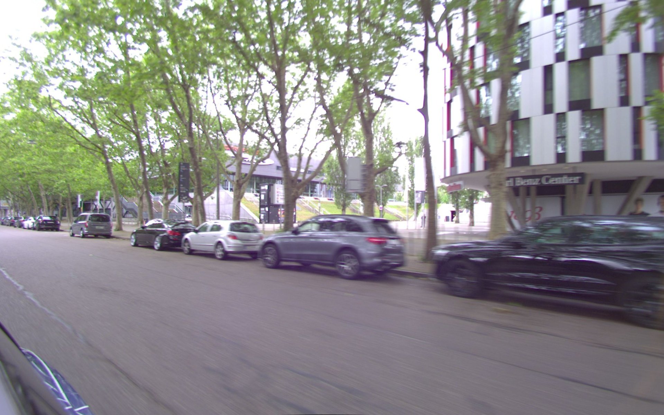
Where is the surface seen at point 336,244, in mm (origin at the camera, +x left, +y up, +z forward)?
(-252, -953, 8922)

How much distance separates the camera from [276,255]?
10241mm

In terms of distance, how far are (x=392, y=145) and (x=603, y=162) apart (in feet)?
40.4

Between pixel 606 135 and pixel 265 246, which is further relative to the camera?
pixel 606 135

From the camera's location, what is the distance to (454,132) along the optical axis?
26.9 metres

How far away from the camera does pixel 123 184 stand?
2045 inches

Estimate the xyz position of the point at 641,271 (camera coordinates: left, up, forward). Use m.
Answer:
(-4.80, -0.96, 5.27)

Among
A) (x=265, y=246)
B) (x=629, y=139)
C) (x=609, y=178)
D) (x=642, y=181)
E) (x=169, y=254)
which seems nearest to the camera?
(x=265, y=246)

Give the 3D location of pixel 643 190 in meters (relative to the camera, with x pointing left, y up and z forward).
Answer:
(-22.45, 1.13, 24.48)

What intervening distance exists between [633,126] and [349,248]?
2052cm

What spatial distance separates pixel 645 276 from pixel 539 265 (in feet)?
4.49

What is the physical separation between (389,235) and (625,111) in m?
19.8

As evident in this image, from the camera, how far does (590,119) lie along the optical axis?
20.7 meters

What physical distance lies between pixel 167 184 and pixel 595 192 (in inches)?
1655

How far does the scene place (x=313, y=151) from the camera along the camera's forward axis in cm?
2740

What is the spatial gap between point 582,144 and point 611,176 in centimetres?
752

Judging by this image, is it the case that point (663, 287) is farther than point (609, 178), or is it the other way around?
point (609, 178)

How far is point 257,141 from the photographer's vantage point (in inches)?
1654

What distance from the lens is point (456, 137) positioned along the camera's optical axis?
27956mm

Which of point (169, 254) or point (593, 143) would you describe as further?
point (593, 143)

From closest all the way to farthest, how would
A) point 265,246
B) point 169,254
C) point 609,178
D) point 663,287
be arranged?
point 663,287, point 265,246, point 169,254, point 609,178

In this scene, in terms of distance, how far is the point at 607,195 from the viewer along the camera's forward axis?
27.8m

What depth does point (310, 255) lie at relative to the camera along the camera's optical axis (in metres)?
9.45
